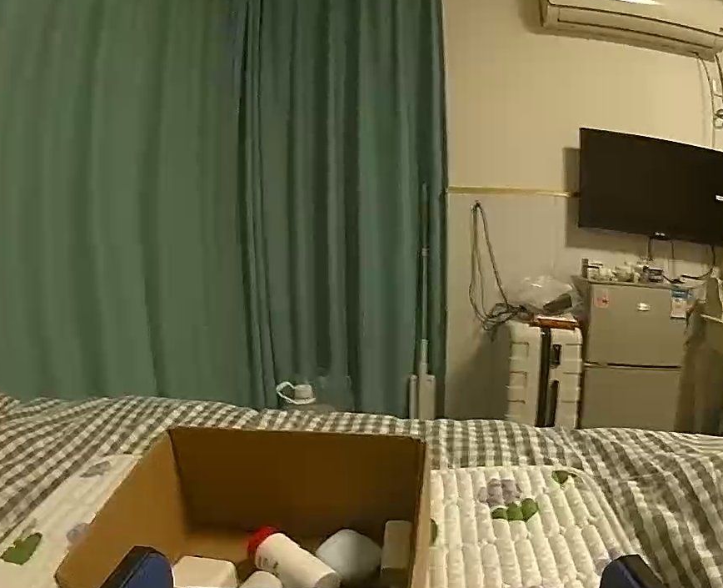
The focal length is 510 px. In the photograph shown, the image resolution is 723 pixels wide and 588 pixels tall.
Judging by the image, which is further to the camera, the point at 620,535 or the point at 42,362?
the point at 42,362

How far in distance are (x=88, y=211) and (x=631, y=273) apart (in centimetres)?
186.9

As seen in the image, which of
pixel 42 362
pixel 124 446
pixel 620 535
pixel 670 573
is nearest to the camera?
pixel 670 573

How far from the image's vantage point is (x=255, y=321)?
237.5cm

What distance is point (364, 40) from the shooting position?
7.304ft

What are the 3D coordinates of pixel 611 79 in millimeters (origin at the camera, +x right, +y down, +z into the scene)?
(1077, -1019, 1981)

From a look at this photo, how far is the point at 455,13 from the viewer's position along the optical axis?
214.0 centimetres

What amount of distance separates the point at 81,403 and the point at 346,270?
171.2 cm

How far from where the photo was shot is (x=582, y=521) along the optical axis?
0.38 meters

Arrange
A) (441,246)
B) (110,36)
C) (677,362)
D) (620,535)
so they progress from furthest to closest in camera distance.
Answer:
(441,246), (677,362), (110,36), (620,535)

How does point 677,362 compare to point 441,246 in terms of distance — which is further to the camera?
point 441,246

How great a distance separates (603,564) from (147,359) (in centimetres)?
155.6

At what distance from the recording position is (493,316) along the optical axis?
216.8cm

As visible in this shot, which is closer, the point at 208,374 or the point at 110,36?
the point at 110,36

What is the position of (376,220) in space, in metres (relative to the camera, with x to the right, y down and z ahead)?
(0.066, -0.329, 2.286)

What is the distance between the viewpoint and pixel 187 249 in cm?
189.8

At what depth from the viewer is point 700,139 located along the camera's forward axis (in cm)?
189.7

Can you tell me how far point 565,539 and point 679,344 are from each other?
5.338 ft

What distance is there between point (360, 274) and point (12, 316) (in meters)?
1.50

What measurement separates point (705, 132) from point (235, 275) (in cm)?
225.8

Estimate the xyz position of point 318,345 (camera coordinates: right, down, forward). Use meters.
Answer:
(-0.200, 0.238, 2.392)

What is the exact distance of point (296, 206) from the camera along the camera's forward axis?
2.36 m

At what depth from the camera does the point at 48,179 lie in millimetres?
1194
